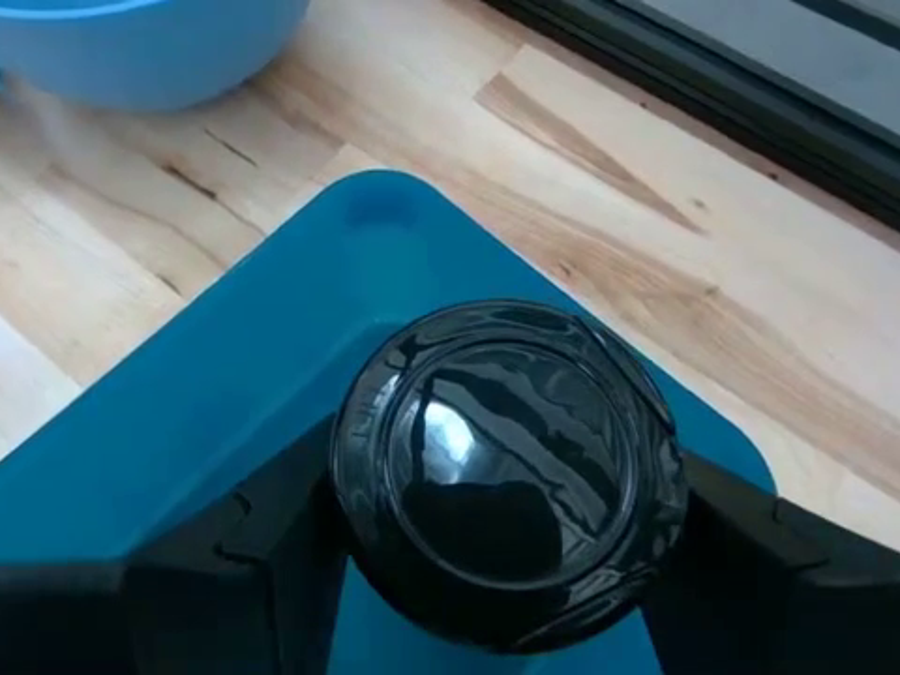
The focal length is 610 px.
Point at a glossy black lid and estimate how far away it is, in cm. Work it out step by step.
Position in the image: (512, 469)
Endpoints: (348, 526), (672, 424)
Size in pixels = sqrt((672 - 348)**2 + (526 - 424)**2) = 340 px
Real size ~ 4.3 cm
Depth = focal length * real size / size in pixels = 610 * 4.3 / 340 = 7.7 cm
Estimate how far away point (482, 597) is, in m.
0.071
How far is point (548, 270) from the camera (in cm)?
22.1
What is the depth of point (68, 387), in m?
0.202
